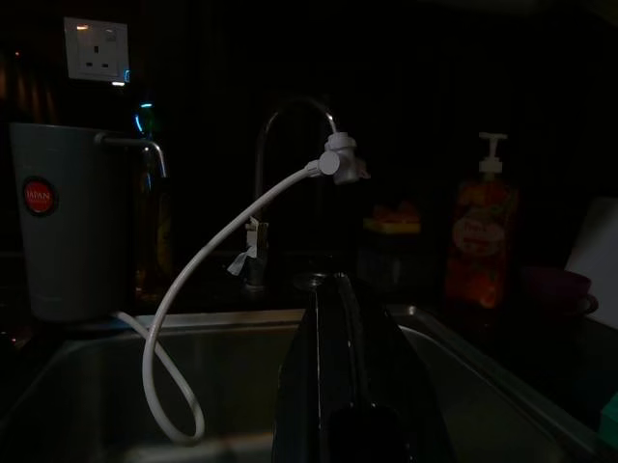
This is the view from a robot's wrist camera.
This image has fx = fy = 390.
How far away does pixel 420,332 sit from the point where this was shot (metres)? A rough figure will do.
0.60 m.
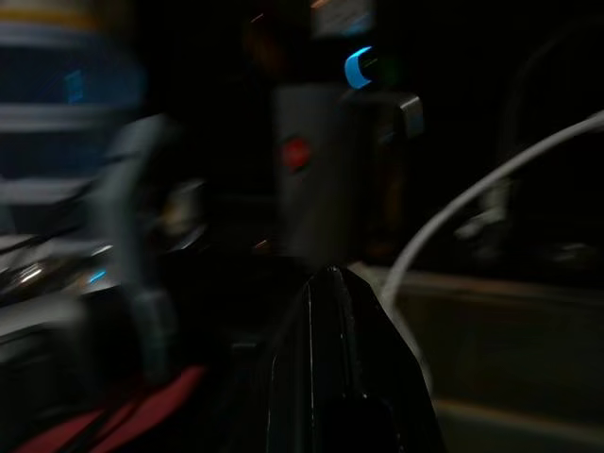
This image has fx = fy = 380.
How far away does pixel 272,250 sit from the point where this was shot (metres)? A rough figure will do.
0.60 m.
